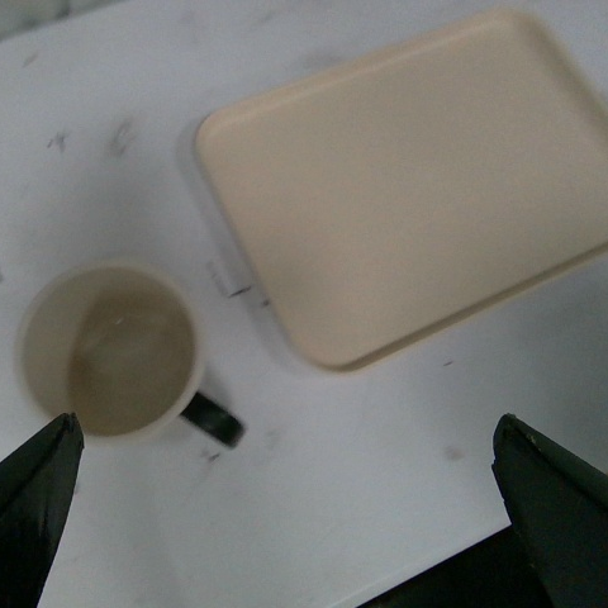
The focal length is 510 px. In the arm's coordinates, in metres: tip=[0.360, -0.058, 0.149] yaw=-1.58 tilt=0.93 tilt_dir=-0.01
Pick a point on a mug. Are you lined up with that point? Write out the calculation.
Mug: at (110, 351)
Going straight down, the gripper lands at: (236, 492)
Error right in the image ≈ -0.086 m
Error up in the image ≈ 0.089 m
Image right, in the arm's axes = (cos(yaw), sin(yaw)) = (cos(-1.58), sin(-1.58)) = (-0.009, -1.000)
Image up, in the arm's axes = (-sin(yaw), cos(yaw)) = (1.000, -0.009)
Move = error right × image right + error up × image up = -0.086 × (-0.009, -1.000) + 0.089 × (1.000, -0.009) = (0.090, 0.085) m
Target = tip + move = (0.360, -0.058) + (0.090, 0.085) = (0.450, 0.027) m
Distance to move = √(0.090² + 0.085²) = 0.124 m
Lined up (within 0.02 m)? 0.124 ≥ 0.02, so no
